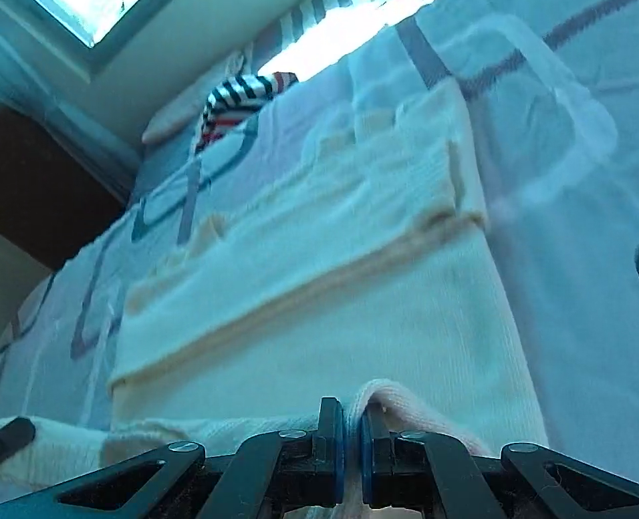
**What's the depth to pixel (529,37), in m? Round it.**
Depth: 0.37 m.

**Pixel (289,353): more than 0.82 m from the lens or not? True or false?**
False.

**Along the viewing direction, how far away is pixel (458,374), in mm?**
248 mm, roughly.

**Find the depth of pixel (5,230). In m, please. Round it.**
Pixel (5,230) sits about 2.63 m away.

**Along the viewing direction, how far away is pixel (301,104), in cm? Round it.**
I'd estimate 57 cm.

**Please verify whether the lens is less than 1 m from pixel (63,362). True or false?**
True.

